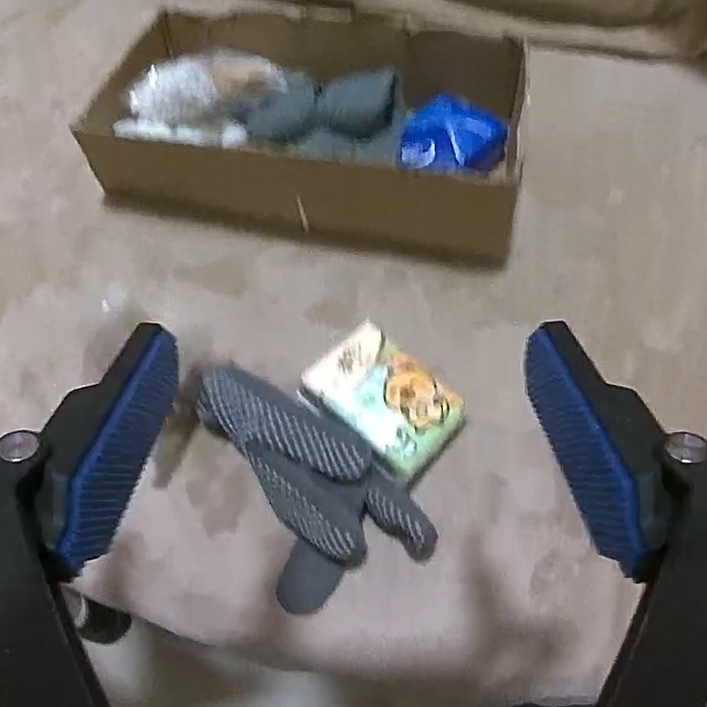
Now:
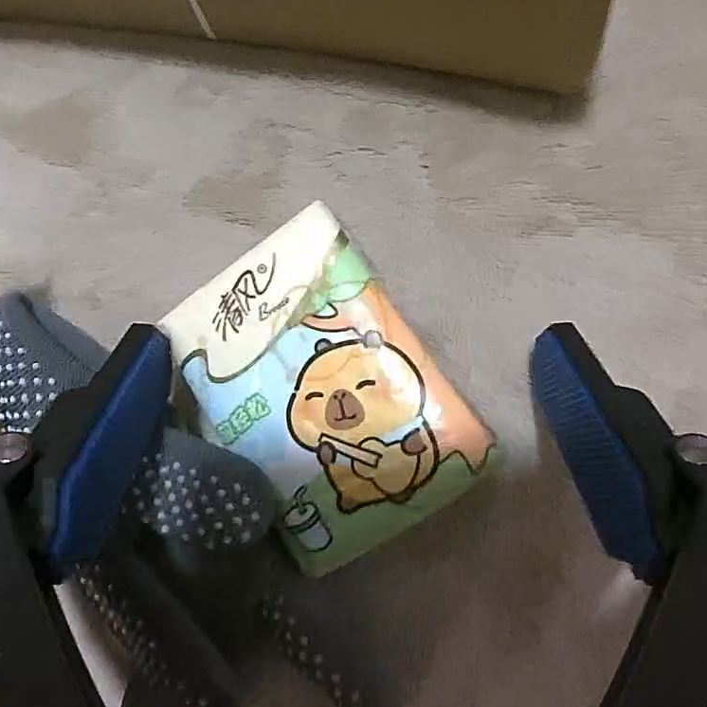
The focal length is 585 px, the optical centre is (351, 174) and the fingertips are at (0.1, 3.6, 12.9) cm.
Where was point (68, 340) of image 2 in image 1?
[259, 383]
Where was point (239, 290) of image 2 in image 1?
[346, 355]
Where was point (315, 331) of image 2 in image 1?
[386, 366]
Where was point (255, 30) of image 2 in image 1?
[333, 228]
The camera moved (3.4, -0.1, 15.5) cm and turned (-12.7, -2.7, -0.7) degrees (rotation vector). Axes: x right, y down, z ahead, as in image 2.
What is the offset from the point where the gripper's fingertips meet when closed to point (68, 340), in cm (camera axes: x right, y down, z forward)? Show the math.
Match in image 1: (259, 383)
Lens distortion: too large to triangulate
Depth ≈ 11.2 cm
Right of the camera ≈ -6.1 cm
Down from the camera ≈ 3.6 cm
Offset = (right, down, depth) - fingertips = (-6.1, 3.6, 11.2) - (0.1, 3.6, 12.9) = (-6.2, 0.0, -1.7) cm
Between the fingers? no
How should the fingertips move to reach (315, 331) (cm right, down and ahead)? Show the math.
Match in image 1: (386, 366)
Lens distortion: too large to triangulate
Depth ≈ 10.4 cm
Right of the camera = (x - centre x) × depth / focal length = (315 - 351) × 10.4 / 585 = -0.6 cm
Down from the camera = (y - centre y) × depth / focal length = (331 - 174) × 10.4 / 585 = 2.8 cm
Offset = (right, down, depth) - fingertips = (-0.6, 2.8, 10.4) - (0.1, 3.6, 12.9) = (-0.7, -0.8, -2.5) cm
Between the fingers? maybe
